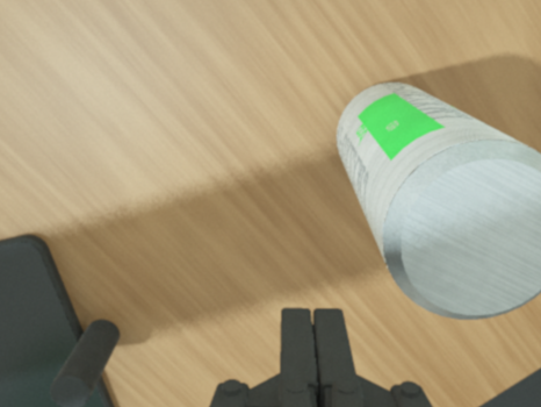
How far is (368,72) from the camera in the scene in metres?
0.25

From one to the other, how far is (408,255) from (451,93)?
0.15 m

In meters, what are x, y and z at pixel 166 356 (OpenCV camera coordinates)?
(-0.060, 0.088, 0.310)

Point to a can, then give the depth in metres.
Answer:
[455,202], 0.133 metres

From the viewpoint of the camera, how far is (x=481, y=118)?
0.849 ft

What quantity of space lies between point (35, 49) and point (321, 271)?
0.18 meters

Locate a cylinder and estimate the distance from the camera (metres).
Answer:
(85, 365), 0.265 metres

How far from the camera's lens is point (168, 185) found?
0.902 ft

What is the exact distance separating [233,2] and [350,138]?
0.291 ft

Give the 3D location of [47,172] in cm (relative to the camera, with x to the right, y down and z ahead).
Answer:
(-11.5, -1.6, 27.4)

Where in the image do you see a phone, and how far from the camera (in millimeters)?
(17, 347), 300 millimeters

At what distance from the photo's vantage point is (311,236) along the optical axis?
0.28m

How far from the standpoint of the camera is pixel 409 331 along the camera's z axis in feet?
0.99

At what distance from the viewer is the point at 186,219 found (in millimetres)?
281

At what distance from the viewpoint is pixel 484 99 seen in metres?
0.26

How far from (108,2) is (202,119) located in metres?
0.07

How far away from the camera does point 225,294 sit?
0.30m
